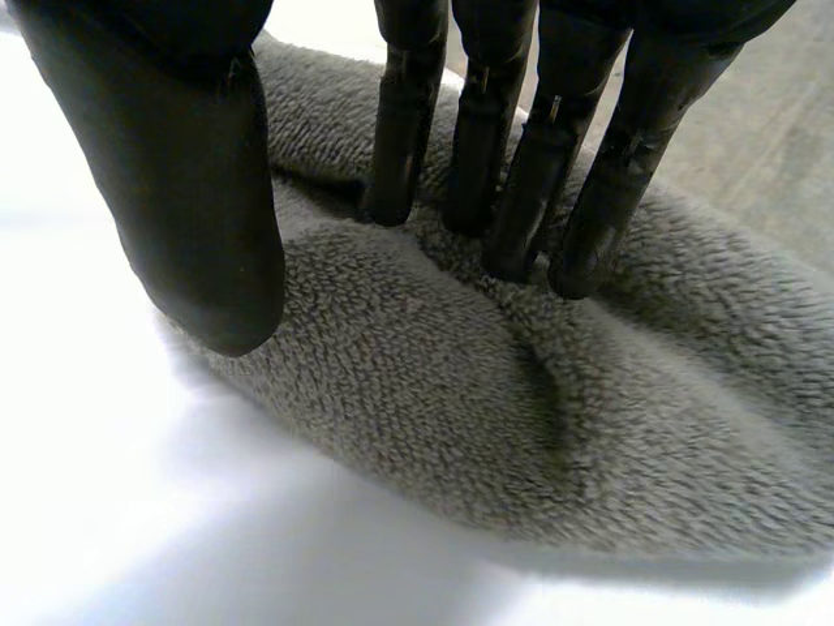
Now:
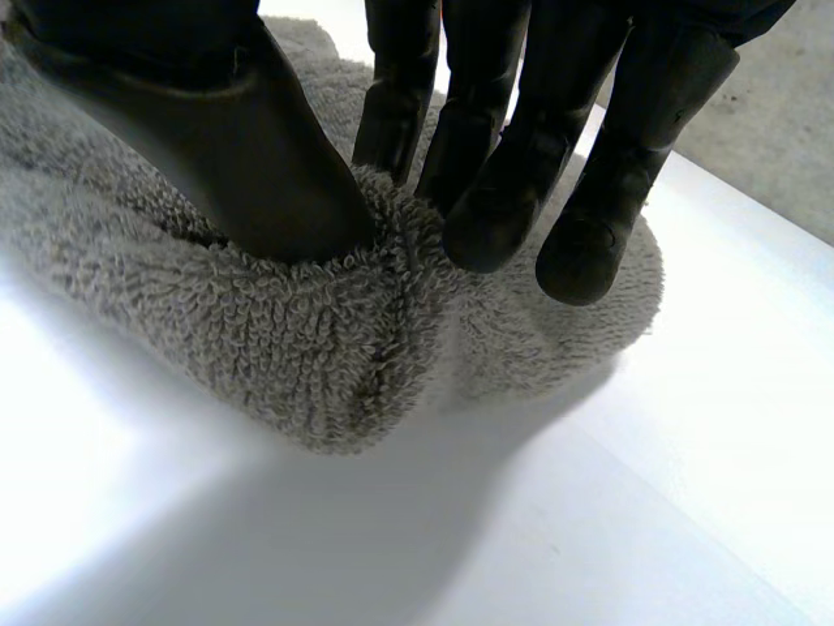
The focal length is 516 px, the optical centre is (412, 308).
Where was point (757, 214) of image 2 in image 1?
out of view
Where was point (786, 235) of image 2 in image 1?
out of view
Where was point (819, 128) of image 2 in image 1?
out of view
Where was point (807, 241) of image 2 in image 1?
out of view
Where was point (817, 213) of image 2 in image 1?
out of view
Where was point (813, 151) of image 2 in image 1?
out of view
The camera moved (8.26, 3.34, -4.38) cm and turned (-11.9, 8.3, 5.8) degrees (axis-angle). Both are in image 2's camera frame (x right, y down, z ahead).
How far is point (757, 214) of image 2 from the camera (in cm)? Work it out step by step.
Same point in image 1: out of view, so can't triangulate
Depth by eye ≈ 54.6 cm
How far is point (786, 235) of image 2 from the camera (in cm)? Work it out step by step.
Same point in image 1: out of view, so can't triangulate
Depth by eye ≈ 53.8 cm
